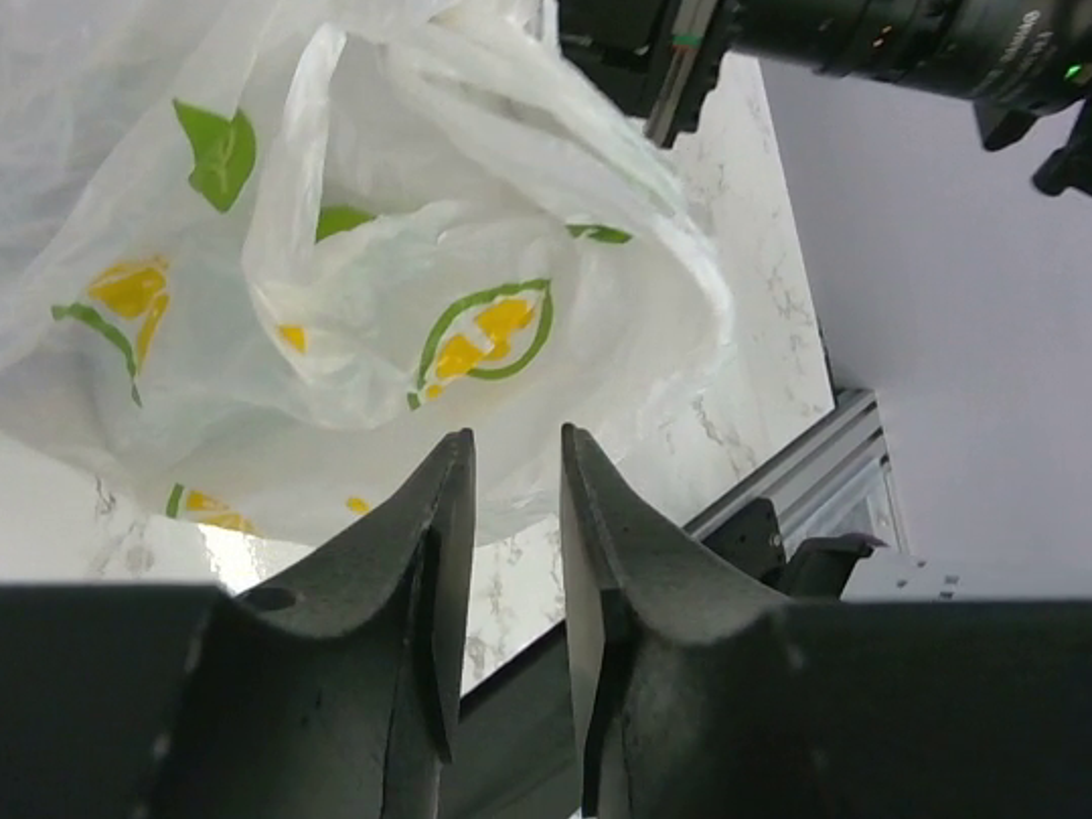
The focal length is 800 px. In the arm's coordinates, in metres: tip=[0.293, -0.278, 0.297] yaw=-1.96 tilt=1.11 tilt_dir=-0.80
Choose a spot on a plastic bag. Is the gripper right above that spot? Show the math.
Plastic bag: pixel (157, 41)
Where the gripper would land: (211, 432)
Error right in the picture ≈ -0.048 m
Error up in the picture ≈ 0.094 m
Picture right, in the arm's axes = (cos(yaw), sin(yaw)) = (cos(-1.96), sin(-1.96)) = (-0.379, -0.925)
Picture up, in the arm's axes = (-sin(yaw), cos(yaw)) = (0.925, -0.379)
Move = error right * picture right + error up * picture up = -0.048 * (-0.379, -0.925) + 0.094 * (0.925, -0.379) = (0.105, 0.009) m
Target = tip + move = (0.293, -0.278) + (0.105, 0.009) = (0.398, -0.269) m
Distance to move = sqrt(0.105^2 + 0.009^2) = 0.105 m
Lined up (within 0.02 m)? 0.105 >= 0.02, so no
